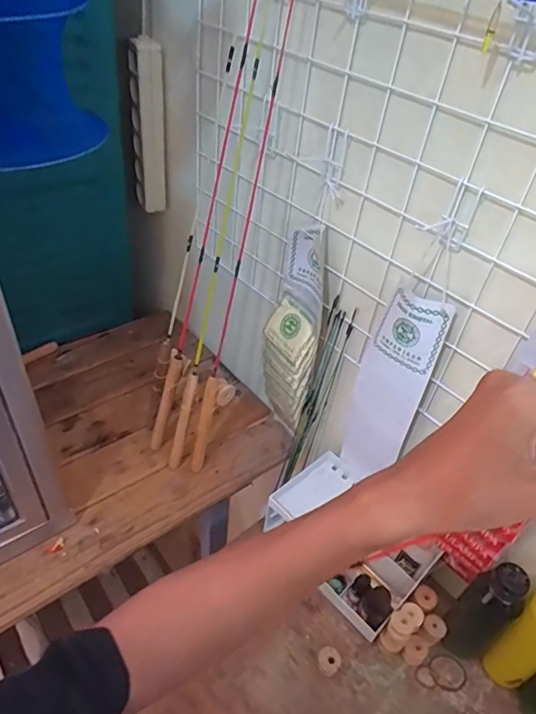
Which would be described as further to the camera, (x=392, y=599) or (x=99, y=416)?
(x=99, y=416)

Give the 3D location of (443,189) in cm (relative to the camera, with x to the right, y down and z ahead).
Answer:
(18.7, -17.8, 54.0)

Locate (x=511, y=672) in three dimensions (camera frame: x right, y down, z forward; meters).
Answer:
(0.325, 0.420, 0.678)

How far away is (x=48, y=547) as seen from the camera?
686 millimetres

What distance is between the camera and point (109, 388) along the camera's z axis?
92.8 cm

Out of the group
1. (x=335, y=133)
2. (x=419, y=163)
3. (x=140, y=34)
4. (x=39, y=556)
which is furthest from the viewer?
(x=140, y=34)

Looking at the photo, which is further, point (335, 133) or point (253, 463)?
point (253, 463)

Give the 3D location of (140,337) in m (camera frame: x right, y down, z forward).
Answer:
(-0.260, -0.040, 1.033)

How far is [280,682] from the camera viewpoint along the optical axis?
683 mm

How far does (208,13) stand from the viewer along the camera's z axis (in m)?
0.712

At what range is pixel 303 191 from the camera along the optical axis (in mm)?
687

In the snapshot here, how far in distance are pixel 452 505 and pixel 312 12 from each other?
0.563 m

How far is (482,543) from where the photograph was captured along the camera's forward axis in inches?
26.07

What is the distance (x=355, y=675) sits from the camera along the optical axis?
68.8 cm

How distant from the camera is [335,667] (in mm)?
677

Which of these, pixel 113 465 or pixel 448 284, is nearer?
pixel 448 284

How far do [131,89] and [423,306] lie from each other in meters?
0.606

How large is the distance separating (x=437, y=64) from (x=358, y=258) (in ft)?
0.779

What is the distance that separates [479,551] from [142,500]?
0.478 m

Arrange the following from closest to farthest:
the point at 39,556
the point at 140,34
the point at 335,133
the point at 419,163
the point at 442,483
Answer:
the point at 442,483 → the point at 419,163 → the point at 335,133 → the point at 39,556 → the point at 140,34

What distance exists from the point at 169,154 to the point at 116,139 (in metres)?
0.104

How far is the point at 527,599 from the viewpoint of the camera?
0.634 meters

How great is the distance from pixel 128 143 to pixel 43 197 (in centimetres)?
17.9
